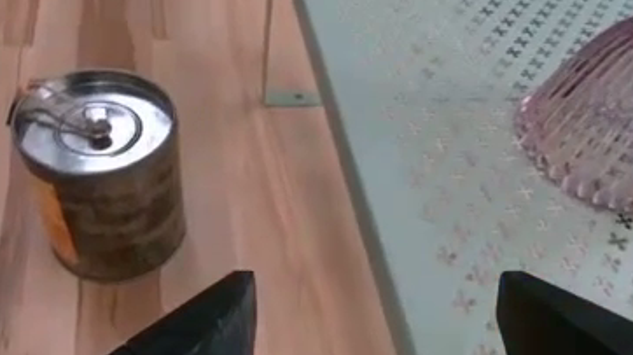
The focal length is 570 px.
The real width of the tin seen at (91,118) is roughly 0.067 metres.
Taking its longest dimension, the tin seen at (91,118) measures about 0.110 metres.
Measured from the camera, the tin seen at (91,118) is 0.271 metres away.
